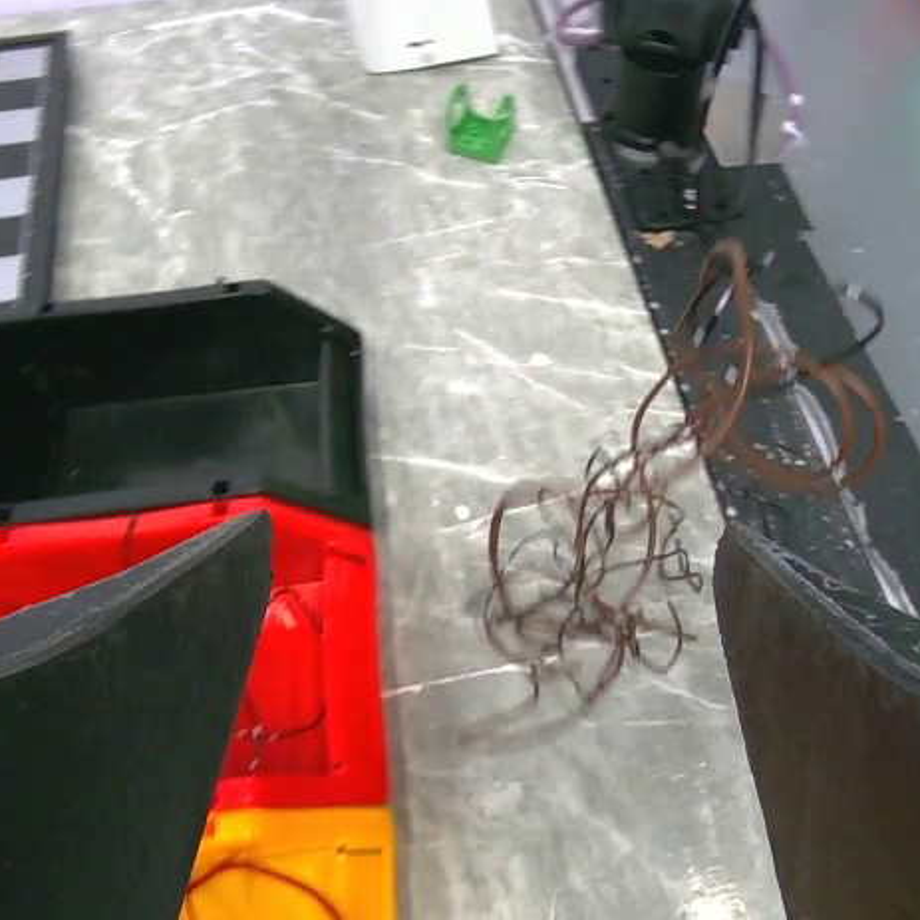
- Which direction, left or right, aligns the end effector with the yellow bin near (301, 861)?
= left
